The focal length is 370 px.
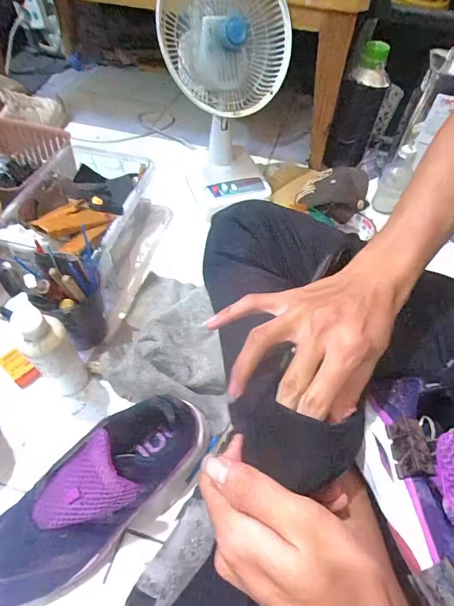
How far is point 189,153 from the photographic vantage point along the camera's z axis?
2.596ft

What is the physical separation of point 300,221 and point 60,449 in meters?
0.389

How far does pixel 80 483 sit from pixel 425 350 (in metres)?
0.347

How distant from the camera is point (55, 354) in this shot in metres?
0.399

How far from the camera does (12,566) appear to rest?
34.5 centimetres

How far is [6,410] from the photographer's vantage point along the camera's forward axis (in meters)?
0.466

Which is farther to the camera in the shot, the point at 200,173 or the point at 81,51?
the point at 81,51

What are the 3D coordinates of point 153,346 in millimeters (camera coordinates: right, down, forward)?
(-93, 55, 475)

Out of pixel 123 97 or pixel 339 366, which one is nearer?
pixel 339 366

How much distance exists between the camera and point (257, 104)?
0.614m

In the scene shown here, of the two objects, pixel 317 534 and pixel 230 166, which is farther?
pixel 230 166

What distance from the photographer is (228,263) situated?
402 millimetres

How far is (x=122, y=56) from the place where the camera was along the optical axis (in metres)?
1.044

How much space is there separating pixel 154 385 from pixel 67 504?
0.508 feet

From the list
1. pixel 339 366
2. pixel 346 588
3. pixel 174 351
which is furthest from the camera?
pixel 174 351

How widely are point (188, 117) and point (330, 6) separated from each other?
0.381 metres

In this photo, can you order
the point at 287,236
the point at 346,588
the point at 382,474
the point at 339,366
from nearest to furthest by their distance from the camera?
the point at 346,588 < the point at 339,366 < the point at 382,474 < the point at 287,236

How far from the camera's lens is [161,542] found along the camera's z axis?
0.393m

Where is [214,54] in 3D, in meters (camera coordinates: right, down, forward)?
(-0.018, -0.377, 0.567)

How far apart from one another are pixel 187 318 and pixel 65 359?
18.2 centimetres

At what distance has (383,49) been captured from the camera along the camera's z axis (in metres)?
0.653

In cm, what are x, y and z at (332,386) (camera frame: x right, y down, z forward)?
(6.9, 5.5, 24.6)

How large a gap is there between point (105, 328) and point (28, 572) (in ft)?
0.961
